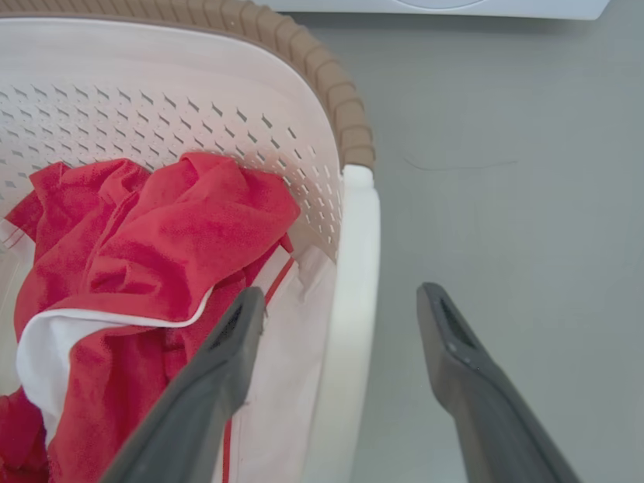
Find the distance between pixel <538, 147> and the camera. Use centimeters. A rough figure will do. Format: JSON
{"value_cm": 26}

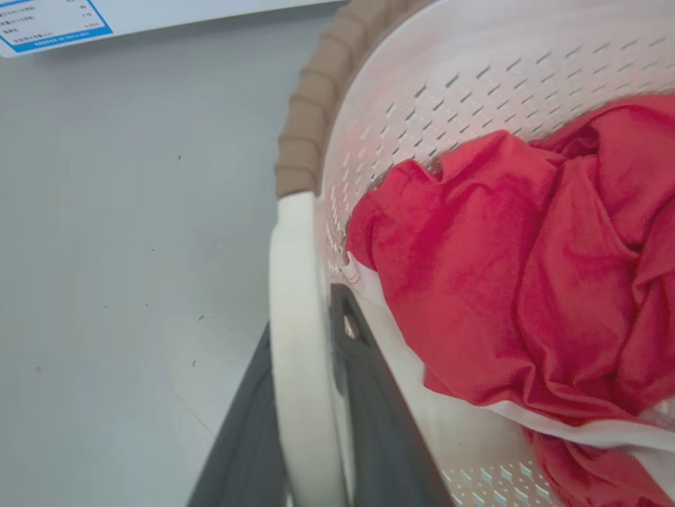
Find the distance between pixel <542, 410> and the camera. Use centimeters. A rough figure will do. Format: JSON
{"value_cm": 16}

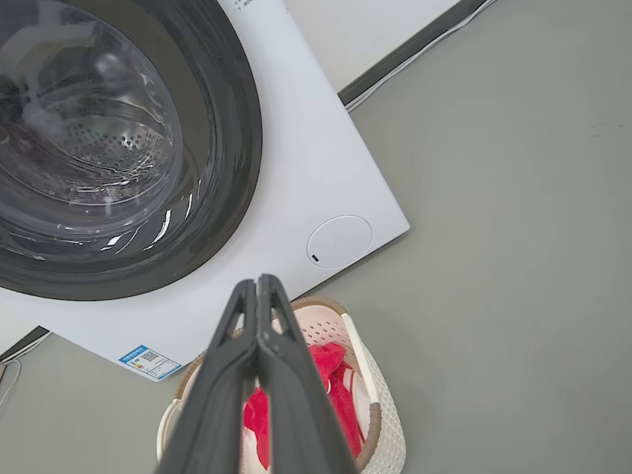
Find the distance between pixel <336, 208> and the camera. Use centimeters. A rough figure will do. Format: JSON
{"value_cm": 60}

